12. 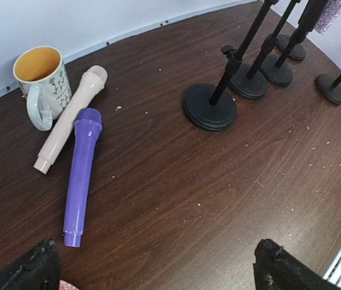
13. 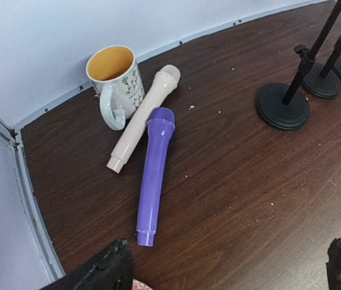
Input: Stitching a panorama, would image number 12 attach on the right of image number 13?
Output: yes
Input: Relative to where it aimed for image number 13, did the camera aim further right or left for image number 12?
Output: right
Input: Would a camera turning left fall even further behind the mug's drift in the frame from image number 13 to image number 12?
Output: no
